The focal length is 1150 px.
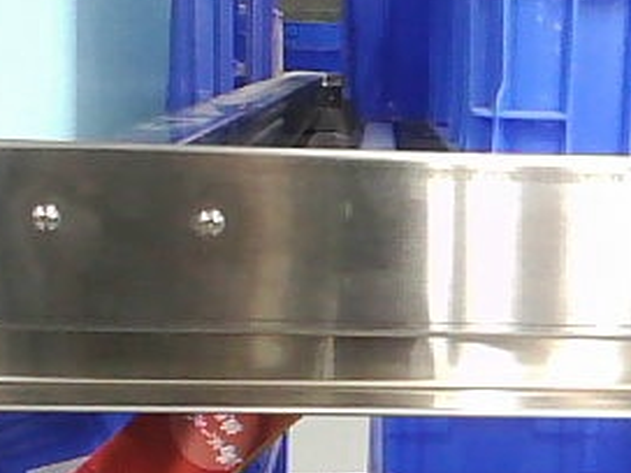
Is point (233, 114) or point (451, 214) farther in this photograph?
point (233, 114)

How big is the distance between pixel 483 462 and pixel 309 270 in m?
0.725

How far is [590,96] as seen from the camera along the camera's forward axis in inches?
17.14

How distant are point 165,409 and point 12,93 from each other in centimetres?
15.3

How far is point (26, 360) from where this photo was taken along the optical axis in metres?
0.405

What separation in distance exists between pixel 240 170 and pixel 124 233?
0.044m

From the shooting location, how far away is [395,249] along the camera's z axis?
0.390 metres

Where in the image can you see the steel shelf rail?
[448,274]

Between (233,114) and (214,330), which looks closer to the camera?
(214,330)

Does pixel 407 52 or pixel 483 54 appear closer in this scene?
pixel 483 54

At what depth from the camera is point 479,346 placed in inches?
15.56

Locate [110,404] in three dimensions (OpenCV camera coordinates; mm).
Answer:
(-69, 58, 406)

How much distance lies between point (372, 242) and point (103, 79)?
18.6 centimetres

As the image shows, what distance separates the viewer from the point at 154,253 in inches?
15.55

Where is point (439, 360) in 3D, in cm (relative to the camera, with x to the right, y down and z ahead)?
(4.3, 4.4, 39.7)

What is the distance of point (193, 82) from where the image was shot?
27.56 inches

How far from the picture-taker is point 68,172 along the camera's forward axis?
0.391m

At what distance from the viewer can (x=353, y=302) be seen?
394 mm
